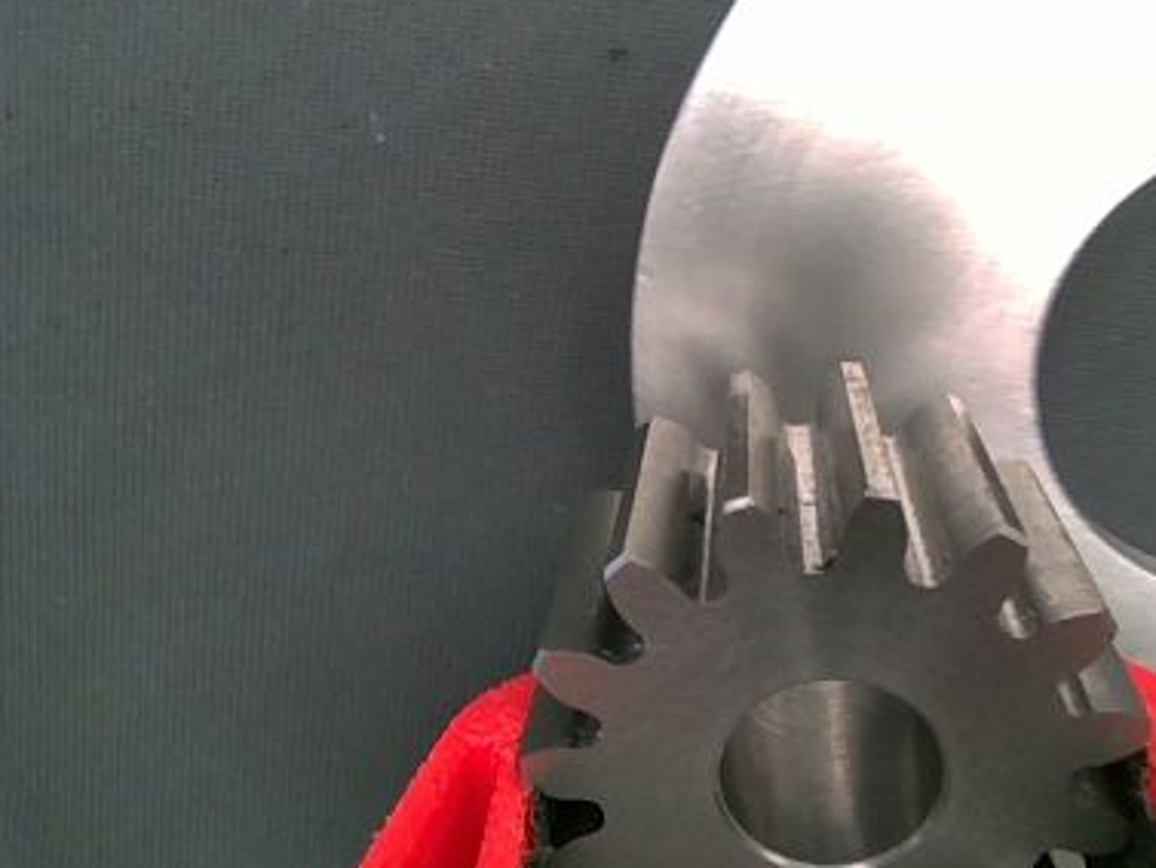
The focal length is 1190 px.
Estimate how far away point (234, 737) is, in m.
0.16
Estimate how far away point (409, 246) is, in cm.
13.6
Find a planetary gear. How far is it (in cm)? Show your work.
Location: (893, 596)
Edges: (560, 599), (1109, 794)
Span in pixels = √((1109 - 560)² + (794 - 599)²) = 583 px
True span ≈ 4.0 cm
Distance = focal length · true span / span in pixels = 1190 · 4.0 / 583 = 8.2 cm
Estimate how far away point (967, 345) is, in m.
0.13
